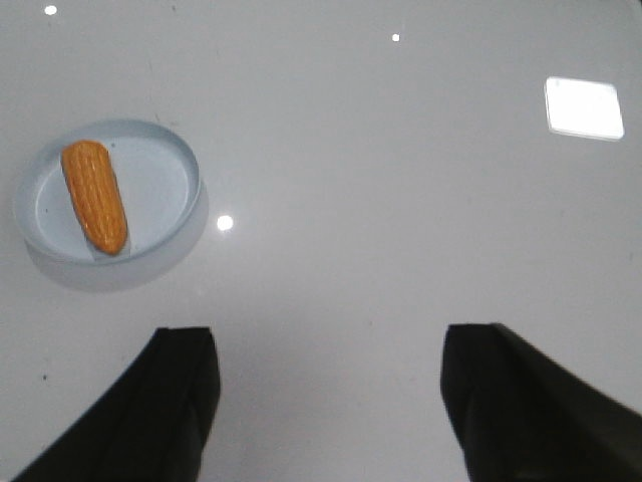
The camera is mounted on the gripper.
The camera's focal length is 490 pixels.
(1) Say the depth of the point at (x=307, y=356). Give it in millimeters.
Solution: I'd estimate 446 mm.
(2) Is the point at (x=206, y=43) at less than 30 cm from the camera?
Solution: no
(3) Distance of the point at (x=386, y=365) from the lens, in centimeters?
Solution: About 44.6 cm from the camera.
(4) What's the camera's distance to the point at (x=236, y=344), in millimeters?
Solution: Roughly 450 mm.
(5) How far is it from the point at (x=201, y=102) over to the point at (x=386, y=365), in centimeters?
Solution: Best guess: 37.1 cm.
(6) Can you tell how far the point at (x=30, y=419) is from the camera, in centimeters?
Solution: I'd say 41.2 cm.
